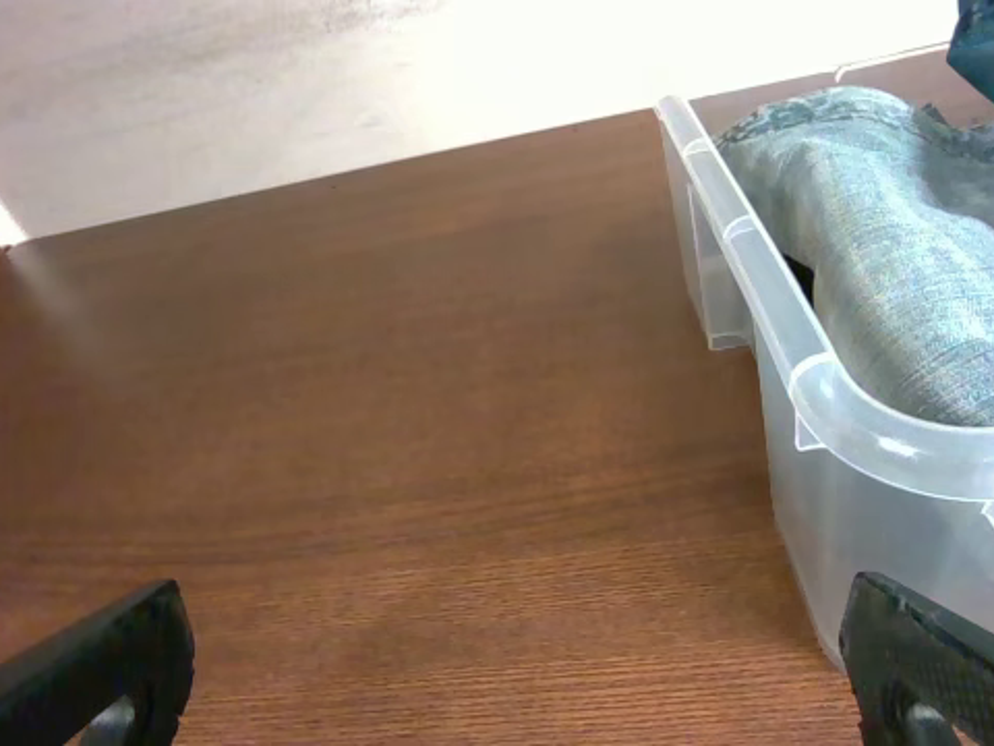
1. I want to know the distance between the gripper fingertips and the container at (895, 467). Give it in centimeters. Tell me briefly.
7 centimetres from the fingertips.
